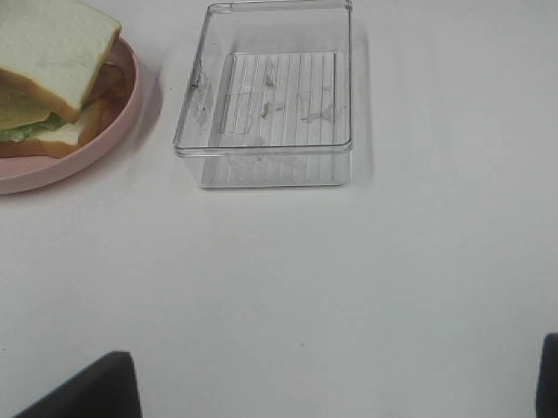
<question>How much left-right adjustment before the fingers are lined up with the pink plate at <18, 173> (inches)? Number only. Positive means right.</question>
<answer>-9.0</answer>
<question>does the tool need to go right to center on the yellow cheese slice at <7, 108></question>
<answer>No</answer>
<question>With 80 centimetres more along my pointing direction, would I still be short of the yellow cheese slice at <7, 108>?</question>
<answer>No</answer>
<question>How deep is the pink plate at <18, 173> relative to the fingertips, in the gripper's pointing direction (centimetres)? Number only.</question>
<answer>30.9</answer>
